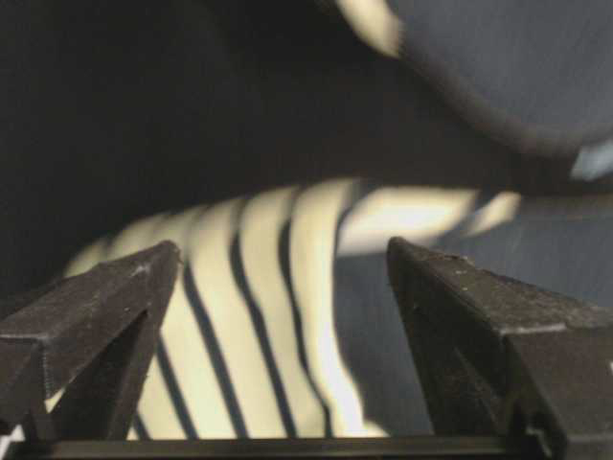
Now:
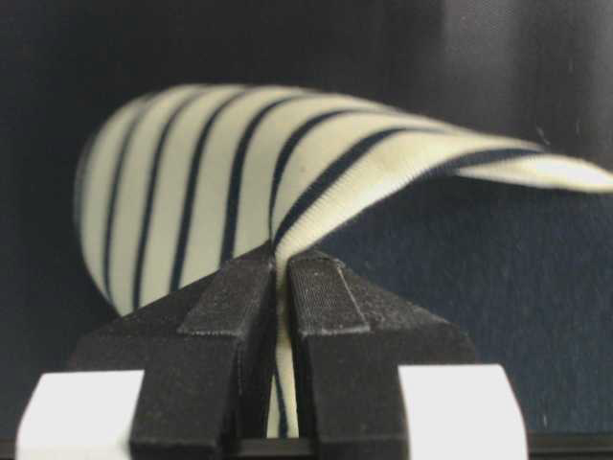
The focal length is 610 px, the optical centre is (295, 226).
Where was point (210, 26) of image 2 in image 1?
out of view
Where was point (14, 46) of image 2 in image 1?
out of view
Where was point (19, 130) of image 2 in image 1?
out of view
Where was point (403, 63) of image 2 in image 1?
out of view
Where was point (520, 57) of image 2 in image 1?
out of view
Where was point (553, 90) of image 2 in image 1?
out of view
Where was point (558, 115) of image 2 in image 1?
out of view
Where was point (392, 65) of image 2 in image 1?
out of view
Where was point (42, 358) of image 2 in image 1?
out of view
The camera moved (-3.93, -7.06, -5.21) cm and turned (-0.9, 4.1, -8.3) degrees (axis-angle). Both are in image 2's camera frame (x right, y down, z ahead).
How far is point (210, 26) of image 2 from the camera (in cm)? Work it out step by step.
Same point in image 1: out of view, so can't triangulate
Depth ≈ 26.5 cm
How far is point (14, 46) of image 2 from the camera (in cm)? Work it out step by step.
Same point in image 1: out of view, so can't triangulate
Depth ≈ 27.1 cm
